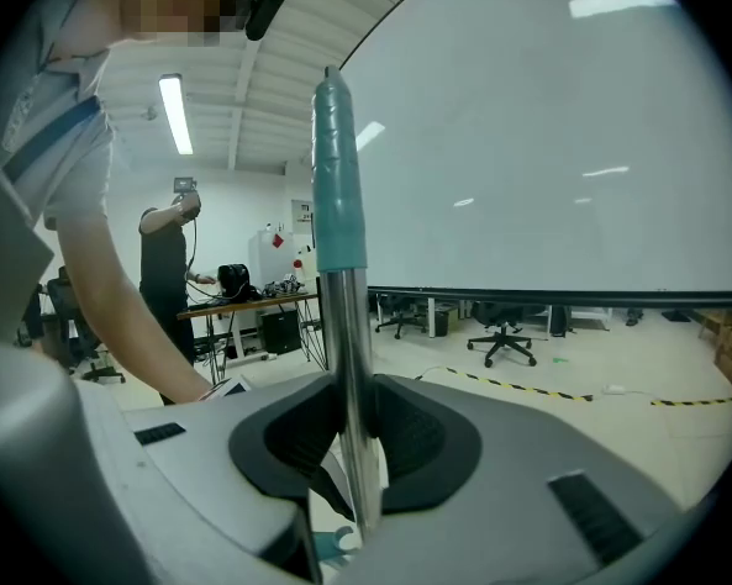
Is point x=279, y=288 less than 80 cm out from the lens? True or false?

False.

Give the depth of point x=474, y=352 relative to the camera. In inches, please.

65.1 in.

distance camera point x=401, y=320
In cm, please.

246.1 cm.

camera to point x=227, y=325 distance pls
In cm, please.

240.0 cm.

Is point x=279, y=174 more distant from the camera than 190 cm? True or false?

True.

